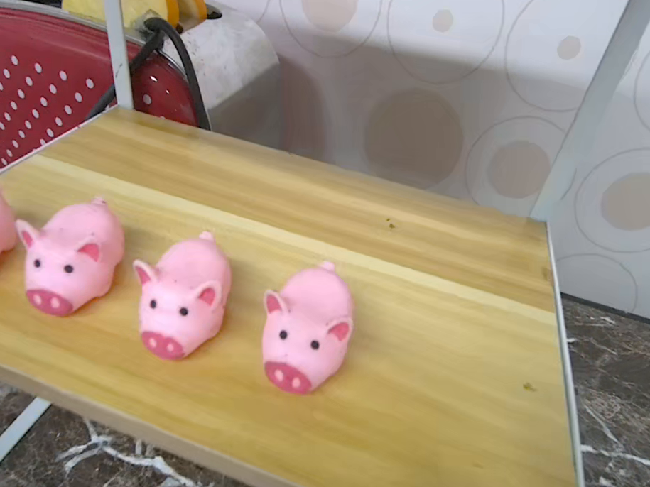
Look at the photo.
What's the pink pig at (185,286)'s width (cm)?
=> 3.1 cm
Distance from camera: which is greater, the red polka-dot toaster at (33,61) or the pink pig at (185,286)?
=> the red polka-dot toaster
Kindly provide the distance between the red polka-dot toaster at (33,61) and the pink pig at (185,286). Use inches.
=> 11.6 in
